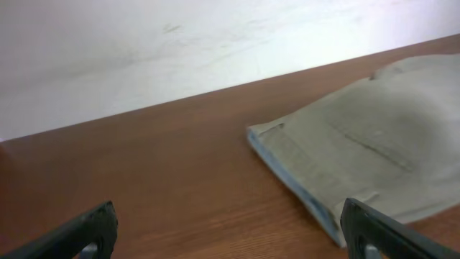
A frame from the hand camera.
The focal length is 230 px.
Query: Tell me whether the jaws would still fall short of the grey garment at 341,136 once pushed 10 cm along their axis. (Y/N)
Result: Y.
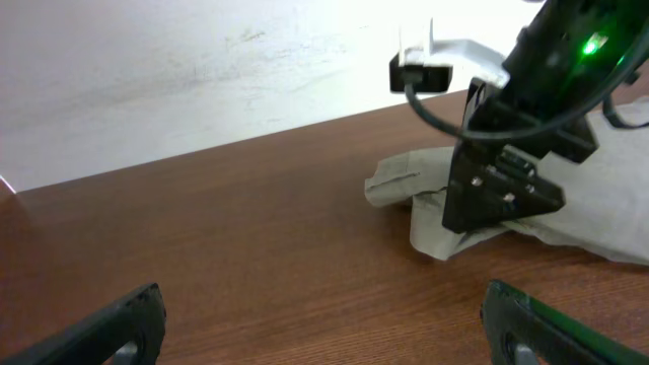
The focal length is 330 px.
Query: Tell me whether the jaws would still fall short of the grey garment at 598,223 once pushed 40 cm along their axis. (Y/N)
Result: N.
